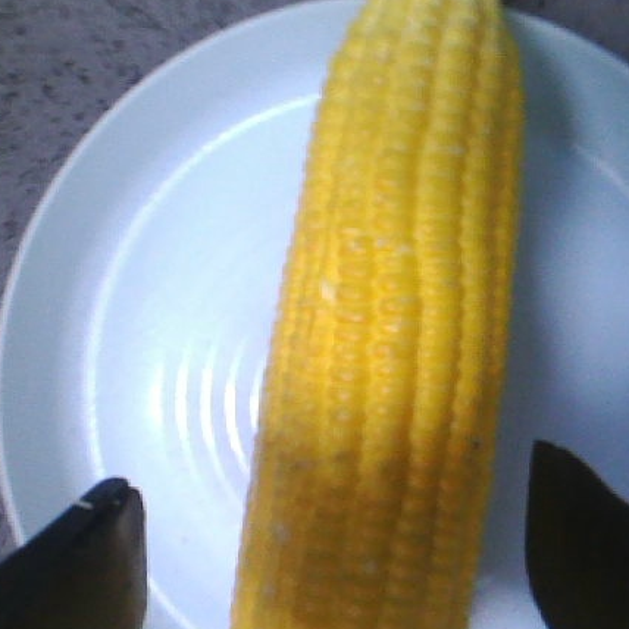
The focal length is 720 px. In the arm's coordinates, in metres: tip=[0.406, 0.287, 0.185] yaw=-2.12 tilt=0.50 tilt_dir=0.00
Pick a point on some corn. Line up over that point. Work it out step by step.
Corn: at (381, 396)
Going straight down, the gripper lands at: (366, 509)
Gap right in the picture ≈ 0.003 m
Gap up in the picture ≈ 0.020 m
Picture right, in the arm's axes = (cos(yaw), sin(yaw)) = (cos(-2.12), sin(-2.12)) = (-0.522, -0.853)
Picture up, in the arm's axes = (-sin(yaw), cos(yaw)) = (0.853, -0.522)
Move = gap right × picture right + gap up × picture up = 0.003 × (-0.522, -0.853) + 0.020 × (0.853, -0.522) = (0.015, -0.013) m
New position = tip + move = (0.406, 0.287) + (0.015, -0.013) = (0.421, 0.274) m
Distance to move = √(0.015² + (-0.013)²) = 0.01985 m
Lined up before moving (within 0.02 m)? 0.01985 < 0.02, so yes
